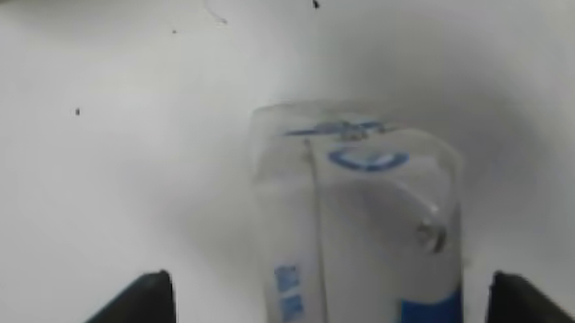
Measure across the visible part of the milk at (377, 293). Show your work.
Actual size ≈ 3.4 cm
Endpoints: (265, 299), (462, 289)
Size in the image = sqrt((462 - 265)^2 + (299 - 289)^2) = 197 px
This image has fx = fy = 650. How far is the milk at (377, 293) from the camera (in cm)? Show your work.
Distance = focal length * actual size / size in the image = 650 * 3.4 / 197 = 11.2 cm
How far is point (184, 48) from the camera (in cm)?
20.6
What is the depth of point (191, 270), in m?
0.22
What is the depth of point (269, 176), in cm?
11.3
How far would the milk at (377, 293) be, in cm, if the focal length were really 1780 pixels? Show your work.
Distance = focal length * actual size / size in the image = 1780 * 3.4 / 197 = 30.7 cm
